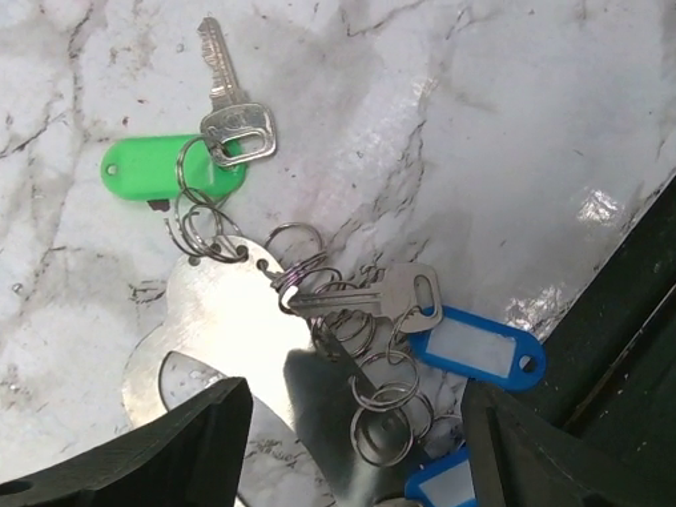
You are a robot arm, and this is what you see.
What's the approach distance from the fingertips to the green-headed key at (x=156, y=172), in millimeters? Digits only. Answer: 75
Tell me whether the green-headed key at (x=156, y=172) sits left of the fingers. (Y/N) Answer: Y
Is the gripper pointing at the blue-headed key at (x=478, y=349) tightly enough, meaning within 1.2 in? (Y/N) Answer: N
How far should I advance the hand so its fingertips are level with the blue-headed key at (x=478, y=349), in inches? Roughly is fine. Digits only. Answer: 1
